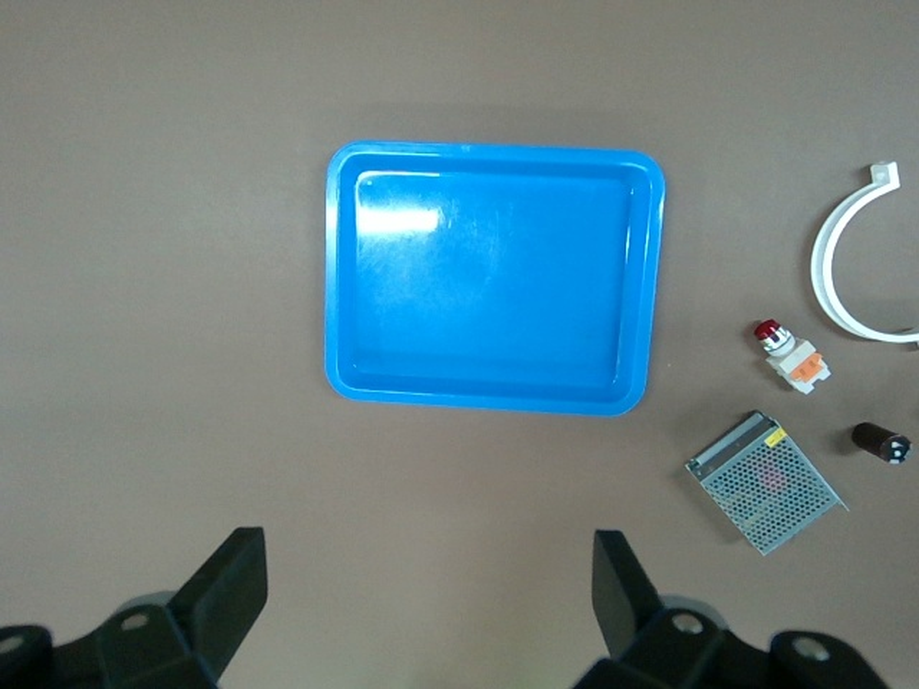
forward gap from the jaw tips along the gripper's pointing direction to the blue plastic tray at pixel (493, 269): 43.4 centimeters
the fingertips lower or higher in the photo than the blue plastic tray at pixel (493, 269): Lower
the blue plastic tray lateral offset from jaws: 4.0 centimeters right
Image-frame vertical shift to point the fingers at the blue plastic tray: Up
